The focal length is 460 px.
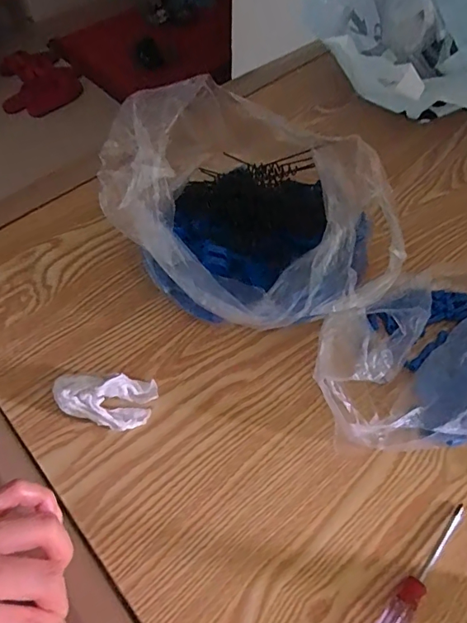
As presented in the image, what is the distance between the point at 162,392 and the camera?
1.454ft

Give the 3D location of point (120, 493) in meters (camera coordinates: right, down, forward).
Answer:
(-0.096, 0.156, 0.396)

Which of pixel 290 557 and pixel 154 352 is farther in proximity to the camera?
pixel 154 352

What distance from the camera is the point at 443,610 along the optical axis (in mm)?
353

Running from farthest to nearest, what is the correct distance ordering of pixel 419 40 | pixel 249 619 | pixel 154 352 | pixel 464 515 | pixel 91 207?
pixel 419 40, pixel 91 207, pixel 154 352, pixel 464 515, pixel 249 619

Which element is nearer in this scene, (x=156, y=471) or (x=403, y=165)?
(x=156, y=471)

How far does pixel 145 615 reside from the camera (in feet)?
1.151

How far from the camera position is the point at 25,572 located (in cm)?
23.3

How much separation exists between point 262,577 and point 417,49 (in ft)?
2.204

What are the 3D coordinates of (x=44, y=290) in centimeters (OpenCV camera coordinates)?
(-20.7, -2.3, 50.6)

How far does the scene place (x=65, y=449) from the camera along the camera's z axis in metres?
0.416

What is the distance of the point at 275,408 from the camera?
17.22 inches

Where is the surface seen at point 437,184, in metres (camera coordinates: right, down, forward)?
(0.267, -0.165, 0.604)

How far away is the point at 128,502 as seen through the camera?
39.2cm

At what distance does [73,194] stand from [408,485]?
49.8 cm

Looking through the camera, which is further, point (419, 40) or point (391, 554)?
point (419, 40)

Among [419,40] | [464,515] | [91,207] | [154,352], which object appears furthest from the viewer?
[419,40]

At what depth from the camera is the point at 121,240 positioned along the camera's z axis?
1.771ft

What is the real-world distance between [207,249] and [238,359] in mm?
121

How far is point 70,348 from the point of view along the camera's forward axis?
18.42 inches

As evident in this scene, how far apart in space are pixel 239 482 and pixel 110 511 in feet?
0.362

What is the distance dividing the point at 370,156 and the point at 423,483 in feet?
0.972

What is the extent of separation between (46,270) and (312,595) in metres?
0.412
